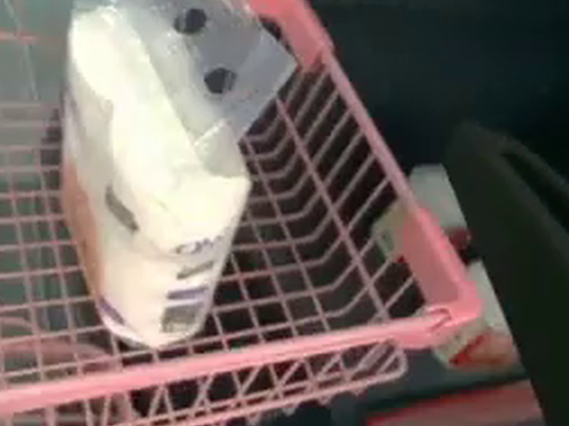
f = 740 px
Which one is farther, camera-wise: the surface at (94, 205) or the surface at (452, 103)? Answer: The surface at (452, 103)
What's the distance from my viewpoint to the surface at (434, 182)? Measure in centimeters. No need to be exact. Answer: 71 cm
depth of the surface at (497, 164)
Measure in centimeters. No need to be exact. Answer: 12 cm
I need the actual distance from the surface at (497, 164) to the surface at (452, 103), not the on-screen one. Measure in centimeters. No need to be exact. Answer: 76 cm
